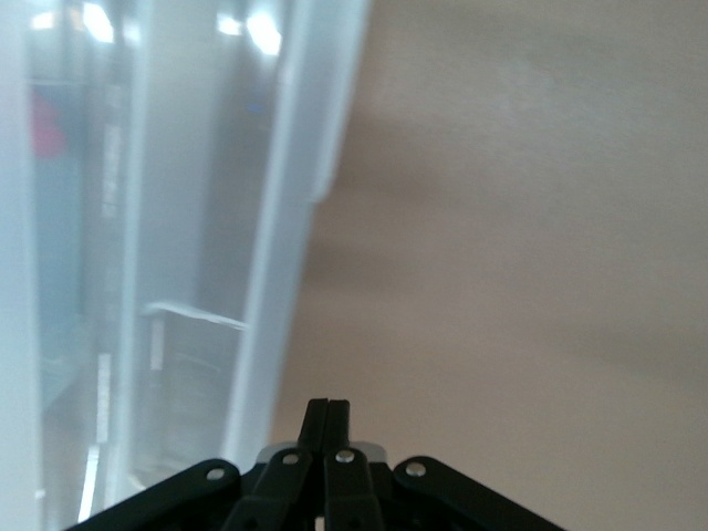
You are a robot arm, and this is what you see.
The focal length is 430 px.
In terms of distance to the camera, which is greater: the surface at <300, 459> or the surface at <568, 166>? The surface at <568, 166>, it's more distant.
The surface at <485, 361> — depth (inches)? Around 13.2 inches.
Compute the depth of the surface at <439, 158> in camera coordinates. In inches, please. Maybe 11.4 inches.
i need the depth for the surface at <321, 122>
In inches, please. I'd estimate 11.3 inches.
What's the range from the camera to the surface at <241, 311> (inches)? It's about 13.3 inches away.
